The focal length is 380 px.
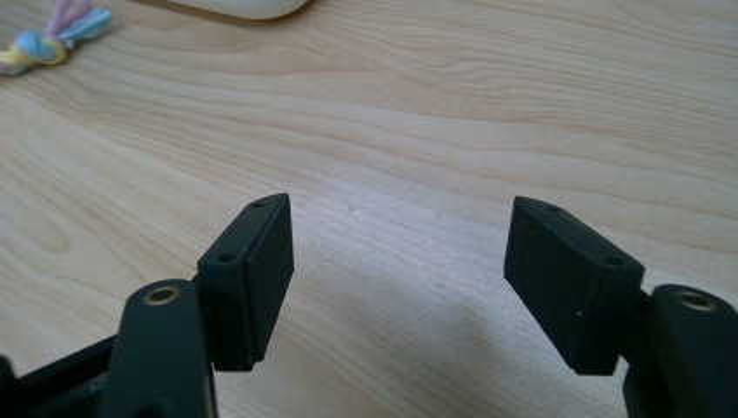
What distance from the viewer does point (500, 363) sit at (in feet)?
0.377

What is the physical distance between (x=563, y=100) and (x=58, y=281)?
0.215 metres

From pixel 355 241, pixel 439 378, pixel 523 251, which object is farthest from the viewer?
pixel 355 241

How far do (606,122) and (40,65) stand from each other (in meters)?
0.281

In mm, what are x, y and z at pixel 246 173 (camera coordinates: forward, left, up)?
(156, 50, 15)

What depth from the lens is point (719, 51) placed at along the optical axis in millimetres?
176

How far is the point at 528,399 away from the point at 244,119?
154 mm

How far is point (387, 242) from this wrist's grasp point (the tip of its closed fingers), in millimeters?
25

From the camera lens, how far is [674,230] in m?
0.133

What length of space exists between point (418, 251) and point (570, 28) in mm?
146

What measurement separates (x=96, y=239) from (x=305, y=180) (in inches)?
3.28

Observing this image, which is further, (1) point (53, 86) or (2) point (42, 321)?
(1) point (53, 86)

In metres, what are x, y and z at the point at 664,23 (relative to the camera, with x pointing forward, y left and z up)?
(0.188, -0.148, 0.093)

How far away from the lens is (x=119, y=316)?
0.425 ft

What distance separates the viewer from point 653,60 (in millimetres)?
176

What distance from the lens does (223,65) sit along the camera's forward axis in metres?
0.191

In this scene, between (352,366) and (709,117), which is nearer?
(352,366)

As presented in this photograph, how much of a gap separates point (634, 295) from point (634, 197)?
92 mm

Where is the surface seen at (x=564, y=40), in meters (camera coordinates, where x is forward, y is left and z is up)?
(0.185, -0.097, 0.083)

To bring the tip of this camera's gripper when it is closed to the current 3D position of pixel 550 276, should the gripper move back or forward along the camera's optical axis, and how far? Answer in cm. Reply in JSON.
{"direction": "back", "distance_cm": 3.2}

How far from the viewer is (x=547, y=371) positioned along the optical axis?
113 millimetres

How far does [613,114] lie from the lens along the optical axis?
0.527 ft

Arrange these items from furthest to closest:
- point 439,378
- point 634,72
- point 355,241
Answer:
point 634,72, point 355,241, point 439,378

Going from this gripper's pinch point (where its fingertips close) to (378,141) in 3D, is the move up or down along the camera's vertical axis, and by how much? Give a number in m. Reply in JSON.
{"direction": "up", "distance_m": 0.035}

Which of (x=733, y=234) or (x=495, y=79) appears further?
(x=495, y=79)

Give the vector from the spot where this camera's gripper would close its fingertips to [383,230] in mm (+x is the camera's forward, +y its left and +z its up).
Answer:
(27, 3, -2)

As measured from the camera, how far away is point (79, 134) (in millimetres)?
174
